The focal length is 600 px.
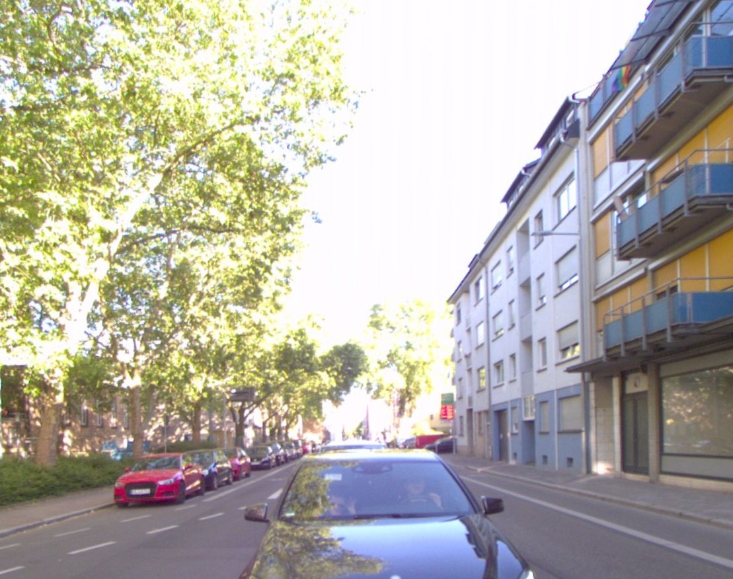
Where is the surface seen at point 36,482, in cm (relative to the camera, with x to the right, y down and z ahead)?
(-943, 535, 1597)

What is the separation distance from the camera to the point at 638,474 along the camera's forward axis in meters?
17.7

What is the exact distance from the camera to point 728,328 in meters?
12.6

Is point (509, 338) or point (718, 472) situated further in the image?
point (509, 338)

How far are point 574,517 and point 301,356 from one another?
26.3 metres

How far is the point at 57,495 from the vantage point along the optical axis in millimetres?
16500

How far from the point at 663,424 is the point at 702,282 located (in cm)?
479

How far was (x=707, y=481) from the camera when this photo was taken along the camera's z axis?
1442 centimetres

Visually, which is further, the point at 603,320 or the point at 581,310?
the point at 581,310

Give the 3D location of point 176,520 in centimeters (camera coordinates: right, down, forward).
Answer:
(-437, 516, 1273)

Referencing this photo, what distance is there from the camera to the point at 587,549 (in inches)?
334

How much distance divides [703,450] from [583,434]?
472 cm

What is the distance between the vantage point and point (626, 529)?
10.2 m

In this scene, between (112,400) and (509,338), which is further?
(112,400)

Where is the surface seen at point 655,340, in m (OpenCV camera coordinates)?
(6.77, 1.25, 14.59)

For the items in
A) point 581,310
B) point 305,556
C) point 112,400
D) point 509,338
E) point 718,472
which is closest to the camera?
point 305,556

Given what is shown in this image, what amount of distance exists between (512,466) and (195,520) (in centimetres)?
2042

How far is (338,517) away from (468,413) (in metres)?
40.2

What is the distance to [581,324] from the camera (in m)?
22.8

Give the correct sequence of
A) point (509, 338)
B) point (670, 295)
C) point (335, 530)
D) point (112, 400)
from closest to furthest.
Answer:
point (335, 530), point (670, 295), point (509, 338), point (112, 400)

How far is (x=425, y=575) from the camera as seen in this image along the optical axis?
3.20 metres

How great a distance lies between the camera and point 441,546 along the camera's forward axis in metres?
3.75

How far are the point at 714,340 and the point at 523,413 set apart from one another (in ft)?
54.9
